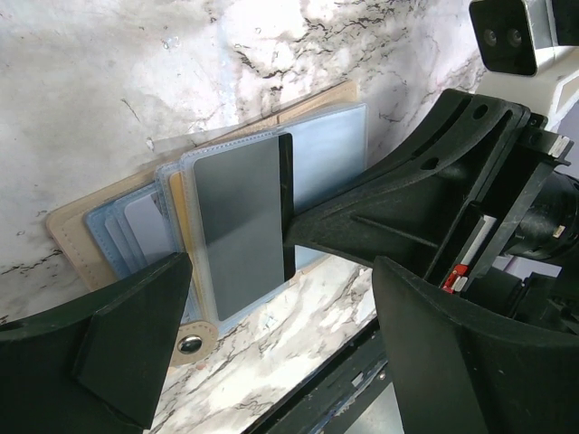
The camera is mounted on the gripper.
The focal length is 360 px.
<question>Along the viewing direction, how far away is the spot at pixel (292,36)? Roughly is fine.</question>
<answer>16 cm.</answer>
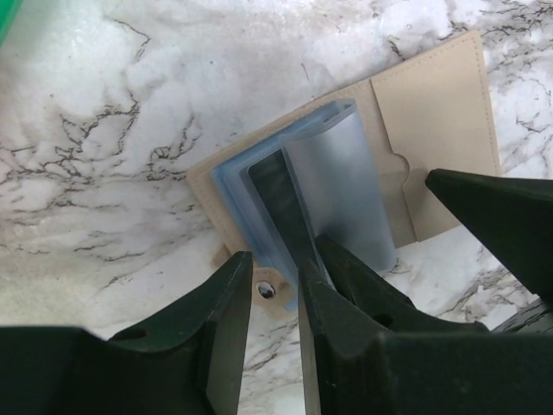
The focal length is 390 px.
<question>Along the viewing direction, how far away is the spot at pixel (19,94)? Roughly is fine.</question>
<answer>15 cm.</answer>
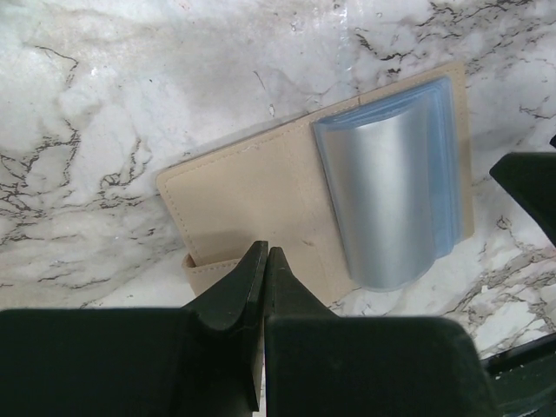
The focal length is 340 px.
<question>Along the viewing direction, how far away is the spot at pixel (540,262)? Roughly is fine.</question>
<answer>25 cm.</answer>
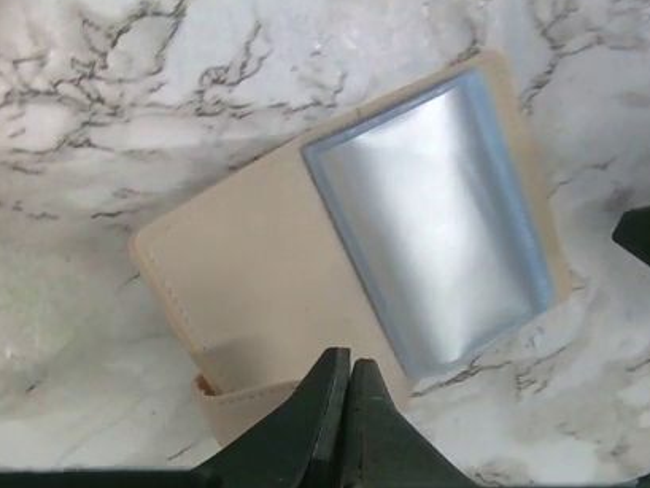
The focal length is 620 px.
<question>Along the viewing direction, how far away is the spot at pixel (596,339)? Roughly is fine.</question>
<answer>27 cm.</answer>
